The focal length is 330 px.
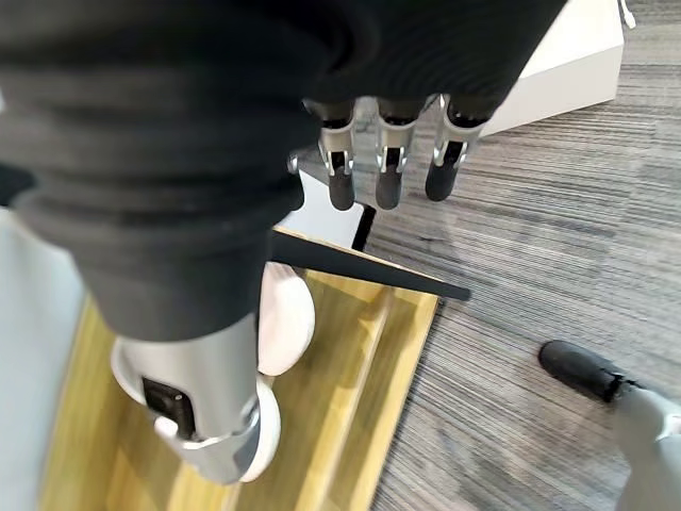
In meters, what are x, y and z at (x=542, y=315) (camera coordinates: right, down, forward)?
(0.366, 0.074, 0.565)

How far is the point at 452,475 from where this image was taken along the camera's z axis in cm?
61.0

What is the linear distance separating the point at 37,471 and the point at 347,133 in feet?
1.696

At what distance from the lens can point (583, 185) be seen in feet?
1.820

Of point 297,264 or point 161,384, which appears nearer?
point 161,384

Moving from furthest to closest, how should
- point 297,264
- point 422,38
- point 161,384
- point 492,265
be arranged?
point 492,265 > point 297,264 > point 161,384 > point 422,38

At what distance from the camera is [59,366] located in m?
0.370

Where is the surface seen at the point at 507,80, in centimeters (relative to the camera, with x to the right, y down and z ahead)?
(4.0, -4.2, 7.4)

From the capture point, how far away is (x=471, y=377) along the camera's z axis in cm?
61.3

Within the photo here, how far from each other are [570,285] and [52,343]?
0.726m

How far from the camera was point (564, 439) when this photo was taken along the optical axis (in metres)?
0.525

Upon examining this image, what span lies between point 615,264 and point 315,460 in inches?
21.34

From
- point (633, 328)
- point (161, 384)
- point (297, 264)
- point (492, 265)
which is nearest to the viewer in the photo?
point (161, 384)

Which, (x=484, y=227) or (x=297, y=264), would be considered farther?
(x=484, y=227)

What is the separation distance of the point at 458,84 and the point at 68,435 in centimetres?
49.2

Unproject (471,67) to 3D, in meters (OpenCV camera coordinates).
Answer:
(0.030, -0.041, 0.068)

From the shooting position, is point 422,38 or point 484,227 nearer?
point 422,38

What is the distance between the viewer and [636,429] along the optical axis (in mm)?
379

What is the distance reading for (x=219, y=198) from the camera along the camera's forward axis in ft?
0.177

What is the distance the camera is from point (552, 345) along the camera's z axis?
0.540 meters

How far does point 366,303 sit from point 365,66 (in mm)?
395

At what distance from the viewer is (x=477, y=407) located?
0.602 metres

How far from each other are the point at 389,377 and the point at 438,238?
0.968ft
